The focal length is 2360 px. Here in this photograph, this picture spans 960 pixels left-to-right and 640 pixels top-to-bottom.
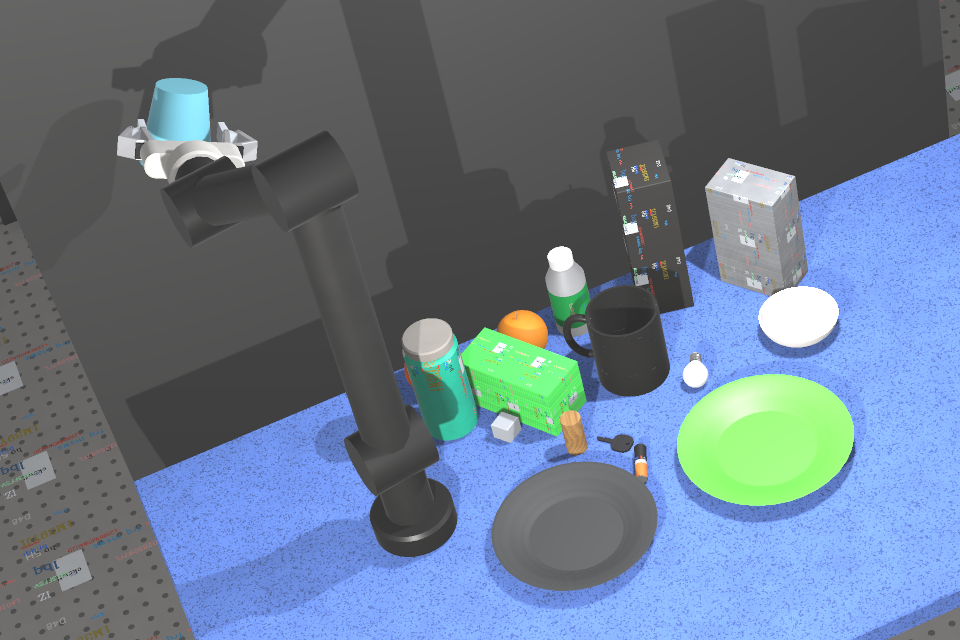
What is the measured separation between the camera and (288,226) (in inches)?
92.50

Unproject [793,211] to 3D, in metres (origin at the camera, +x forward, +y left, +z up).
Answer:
(2.838, -0.377, 0.130)

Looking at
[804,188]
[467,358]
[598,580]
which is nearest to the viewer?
[598,580]

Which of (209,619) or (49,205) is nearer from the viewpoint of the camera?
(209,619)

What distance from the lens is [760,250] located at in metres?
2.854

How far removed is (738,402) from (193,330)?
0.840 metres

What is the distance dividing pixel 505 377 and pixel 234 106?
54.3 cm

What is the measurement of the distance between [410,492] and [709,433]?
36.1 centimetres

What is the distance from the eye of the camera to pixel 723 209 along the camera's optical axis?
2.841 m

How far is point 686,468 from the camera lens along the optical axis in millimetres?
2703

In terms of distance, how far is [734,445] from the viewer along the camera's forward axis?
273.6 cm

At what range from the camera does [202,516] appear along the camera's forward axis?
111.32 inches

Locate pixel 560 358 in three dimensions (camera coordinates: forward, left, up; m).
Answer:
(2.798, -0.095, -0.046)

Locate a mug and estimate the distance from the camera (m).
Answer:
(624, 340), 2.763 m

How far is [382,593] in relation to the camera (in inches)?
105.76

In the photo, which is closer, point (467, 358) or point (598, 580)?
point (598, 580)

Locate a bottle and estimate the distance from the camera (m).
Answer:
[566, 289], 2.865 m

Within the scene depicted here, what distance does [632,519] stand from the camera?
2.680 metres

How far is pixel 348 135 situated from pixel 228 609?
2.365ft
